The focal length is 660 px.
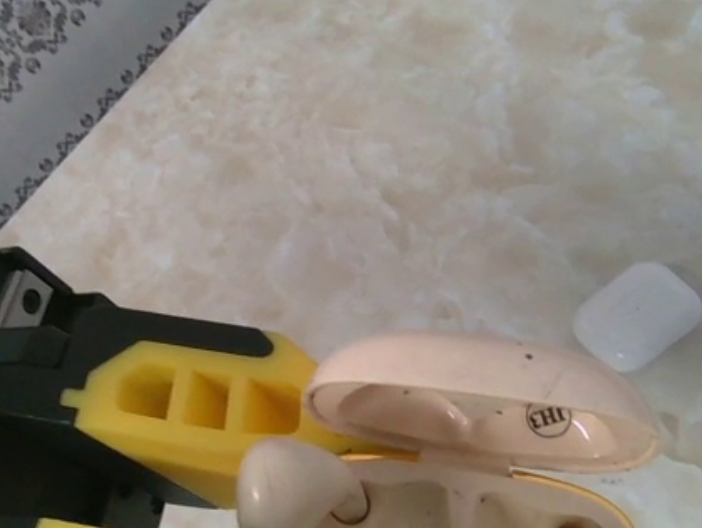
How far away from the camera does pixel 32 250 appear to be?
53.6cm

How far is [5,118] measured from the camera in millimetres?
586

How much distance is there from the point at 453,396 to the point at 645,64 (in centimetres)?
41.4

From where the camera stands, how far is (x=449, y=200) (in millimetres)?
441

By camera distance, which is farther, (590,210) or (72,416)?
(590,210)

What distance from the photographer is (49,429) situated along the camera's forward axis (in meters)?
0.122

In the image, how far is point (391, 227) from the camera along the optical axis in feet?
1.456

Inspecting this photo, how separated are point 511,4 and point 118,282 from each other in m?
0.355

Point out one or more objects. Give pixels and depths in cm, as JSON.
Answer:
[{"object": "marbled table", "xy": [562, 59], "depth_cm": 46.6}]

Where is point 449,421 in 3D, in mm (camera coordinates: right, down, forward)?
(15, 25, 103)

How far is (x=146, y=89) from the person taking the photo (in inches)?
22.98

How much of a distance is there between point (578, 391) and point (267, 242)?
387mm

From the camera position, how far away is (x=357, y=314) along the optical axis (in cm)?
42.1

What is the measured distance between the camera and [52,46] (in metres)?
0.589

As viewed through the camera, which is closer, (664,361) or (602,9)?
(664,361)

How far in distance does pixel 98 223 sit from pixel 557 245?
1.153ft

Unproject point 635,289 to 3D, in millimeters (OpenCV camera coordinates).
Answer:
(149, 14, 360)
